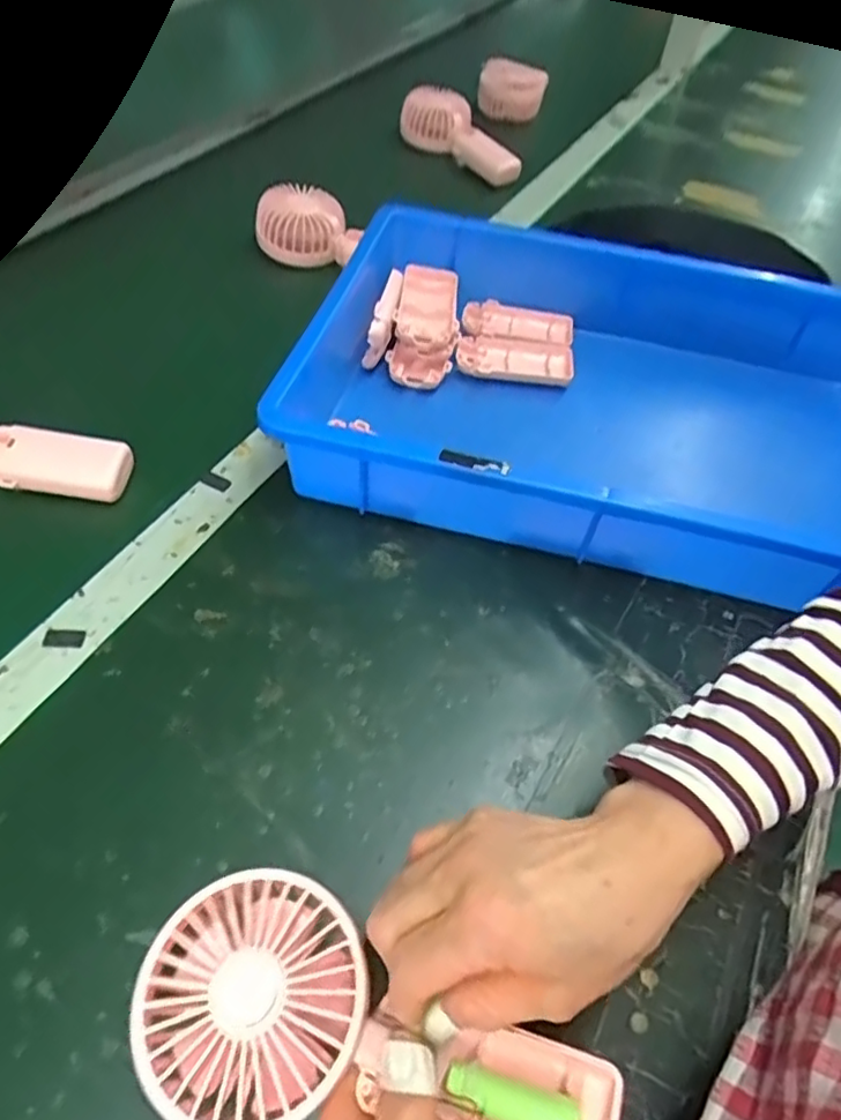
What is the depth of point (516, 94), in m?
0.942
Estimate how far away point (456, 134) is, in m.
0.833
